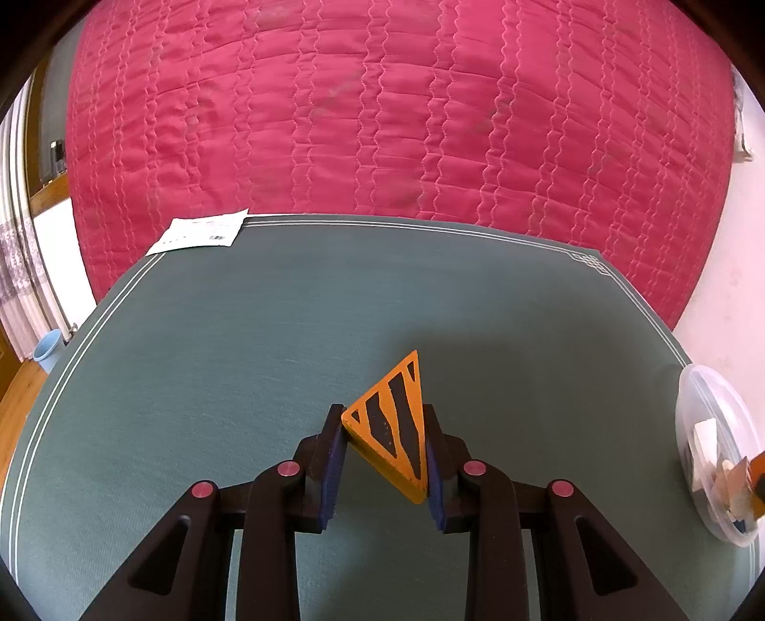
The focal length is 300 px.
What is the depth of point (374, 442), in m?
0.093
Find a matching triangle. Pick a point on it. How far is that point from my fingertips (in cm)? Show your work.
Where the fingertips would meet: at (383, 412), depth ≈ 13.1 cm
Matching triangle: at (392, 425), depth ≈ 9.7 cm
Forward = object depth − fingertip depth = 9.7 − 13.1 = -3.4 cm
Right of the fingertips ≈ 0.3 cm
Down from the fingertips ≈ -0.4 cm
Total distance = √(forward² + right² + down²) = √((-3.4)² + 0.3² + (-0.4)²) = 3.4 cm
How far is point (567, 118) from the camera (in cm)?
31.2
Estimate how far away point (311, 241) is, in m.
0.343
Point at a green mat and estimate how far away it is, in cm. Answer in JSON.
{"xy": [239, 358], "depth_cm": 19.6}
